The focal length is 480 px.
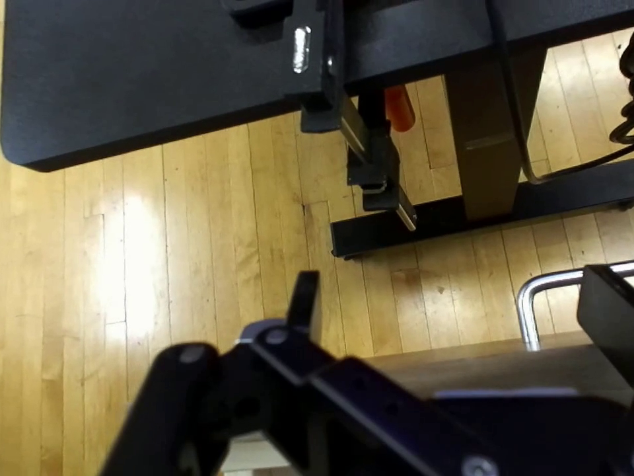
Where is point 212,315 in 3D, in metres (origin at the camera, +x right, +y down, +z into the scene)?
(-0.231, 0.173, 1.111)

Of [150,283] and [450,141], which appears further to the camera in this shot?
[150,283]

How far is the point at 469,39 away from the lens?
20.6 cm

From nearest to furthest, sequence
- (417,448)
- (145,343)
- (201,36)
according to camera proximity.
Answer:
(417,448) → (201,36) → (145,343)

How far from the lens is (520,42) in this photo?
201mm

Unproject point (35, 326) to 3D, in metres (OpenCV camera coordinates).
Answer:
(-0.691, 0.219, 1.261)

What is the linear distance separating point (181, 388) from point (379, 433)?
1.65 inches

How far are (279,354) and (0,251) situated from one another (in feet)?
4.860

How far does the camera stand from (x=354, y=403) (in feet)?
0.274

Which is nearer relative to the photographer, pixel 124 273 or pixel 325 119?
pixel 325 119

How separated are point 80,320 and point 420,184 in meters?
0.875

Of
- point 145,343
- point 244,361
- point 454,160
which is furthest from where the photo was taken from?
point 145,343

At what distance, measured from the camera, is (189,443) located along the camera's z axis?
0.289 ft

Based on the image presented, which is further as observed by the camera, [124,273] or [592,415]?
[124,273]

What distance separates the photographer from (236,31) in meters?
0.248

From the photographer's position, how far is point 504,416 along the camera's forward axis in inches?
3.44

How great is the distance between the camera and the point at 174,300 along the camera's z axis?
1.150m

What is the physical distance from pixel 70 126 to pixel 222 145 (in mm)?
931

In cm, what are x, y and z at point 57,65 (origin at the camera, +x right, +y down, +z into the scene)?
(-14.5, -9.7, 28.4)

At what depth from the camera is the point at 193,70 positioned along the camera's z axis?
0.251m

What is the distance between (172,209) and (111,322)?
0.300 metres

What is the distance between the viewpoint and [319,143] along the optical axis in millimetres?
1102

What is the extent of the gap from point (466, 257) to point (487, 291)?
0.079 meters
